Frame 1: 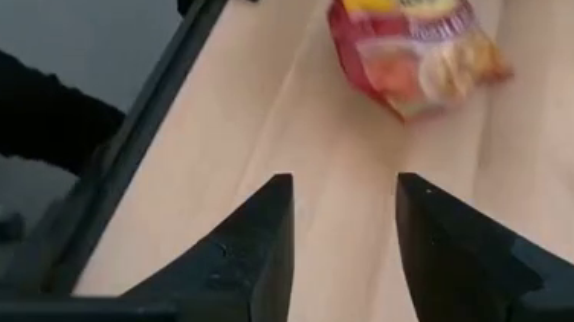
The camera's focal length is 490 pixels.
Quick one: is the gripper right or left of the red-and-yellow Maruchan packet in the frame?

left

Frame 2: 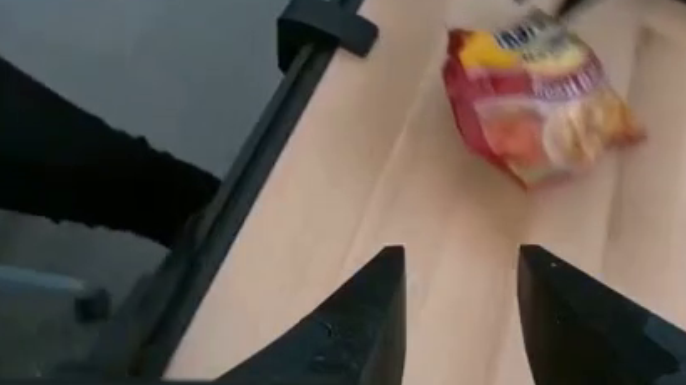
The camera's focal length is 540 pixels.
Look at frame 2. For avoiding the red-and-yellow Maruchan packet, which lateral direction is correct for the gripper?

left

